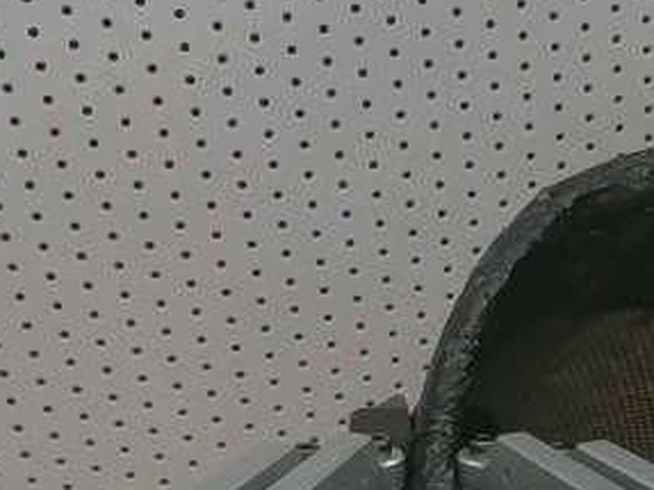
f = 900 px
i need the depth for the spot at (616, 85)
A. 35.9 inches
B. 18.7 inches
B.
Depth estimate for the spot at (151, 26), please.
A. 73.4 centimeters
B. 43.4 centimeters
B.
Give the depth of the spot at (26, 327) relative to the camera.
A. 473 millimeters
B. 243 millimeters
A.
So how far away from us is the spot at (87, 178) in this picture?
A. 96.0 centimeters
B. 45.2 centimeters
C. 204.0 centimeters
B.
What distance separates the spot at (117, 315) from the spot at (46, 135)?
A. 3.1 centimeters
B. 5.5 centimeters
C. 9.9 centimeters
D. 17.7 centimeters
C.
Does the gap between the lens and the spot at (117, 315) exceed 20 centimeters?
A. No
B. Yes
B.
